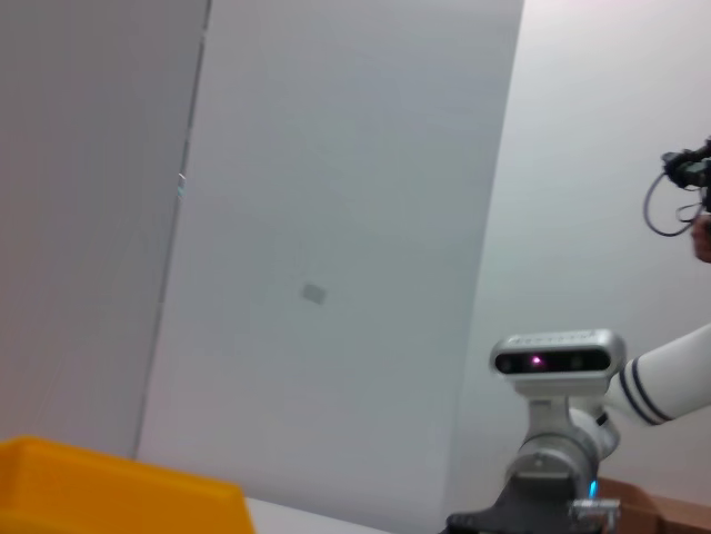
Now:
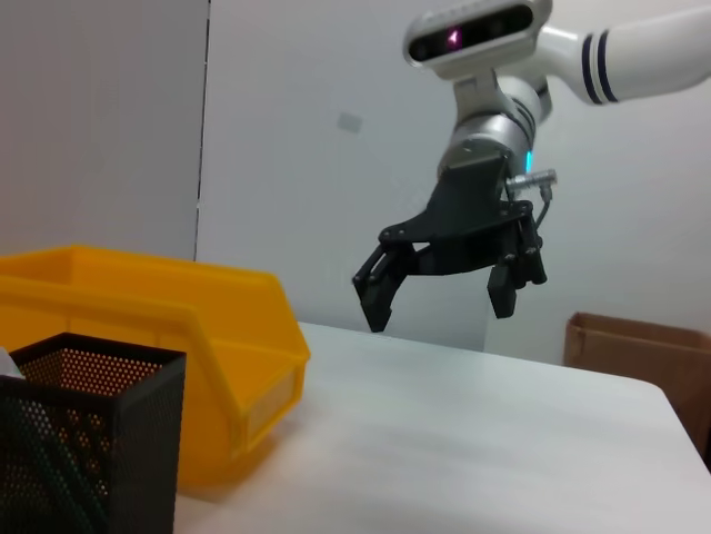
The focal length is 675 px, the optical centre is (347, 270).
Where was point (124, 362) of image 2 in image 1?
out of view
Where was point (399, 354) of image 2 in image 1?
out of view
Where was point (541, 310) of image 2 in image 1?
[467, 441]
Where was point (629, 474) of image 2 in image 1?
out of view
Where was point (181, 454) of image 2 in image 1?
out of view
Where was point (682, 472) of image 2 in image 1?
out of view
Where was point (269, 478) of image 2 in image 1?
out of view
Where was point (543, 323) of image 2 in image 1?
[468, 453]
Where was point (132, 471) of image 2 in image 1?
out of view
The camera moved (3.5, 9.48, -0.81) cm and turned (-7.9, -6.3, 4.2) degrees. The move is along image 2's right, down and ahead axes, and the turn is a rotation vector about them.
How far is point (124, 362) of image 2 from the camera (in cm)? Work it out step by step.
Match in image 1: out of view, so can't triangulate
Depth: about 35.7 cm
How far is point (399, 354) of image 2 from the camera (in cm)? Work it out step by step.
Match in image 1: out of view, so can't triangulate
Depth: about 77.1 cm
